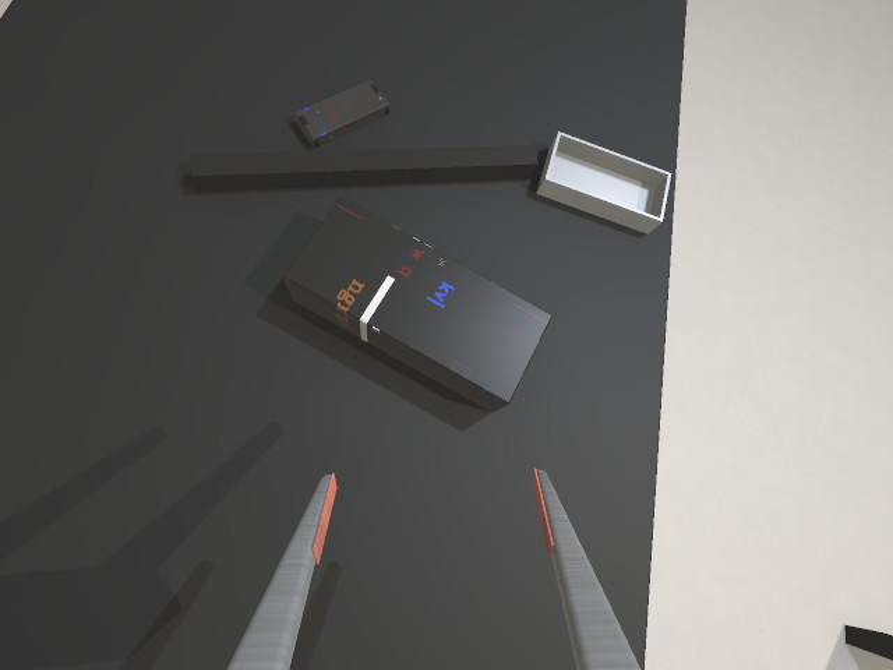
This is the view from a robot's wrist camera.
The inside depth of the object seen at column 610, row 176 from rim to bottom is 16 millimeters.
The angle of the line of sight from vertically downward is 18°.
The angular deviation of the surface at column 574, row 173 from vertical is 90°.
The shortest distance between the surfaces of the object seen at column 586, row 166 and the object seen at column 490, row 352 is 100 millimeters.
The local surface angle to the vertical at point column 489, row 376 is 90°.
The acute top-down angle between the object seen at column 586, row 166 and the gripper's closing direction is 18°.
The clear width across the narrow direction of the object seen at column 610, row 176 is 39 millimeters.
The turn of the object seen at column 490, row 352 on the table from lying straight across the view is 28°.
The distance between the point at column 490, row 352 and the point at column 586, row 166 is 186 millimeters.
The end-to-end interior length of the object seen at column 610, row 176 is 85 millimeters.
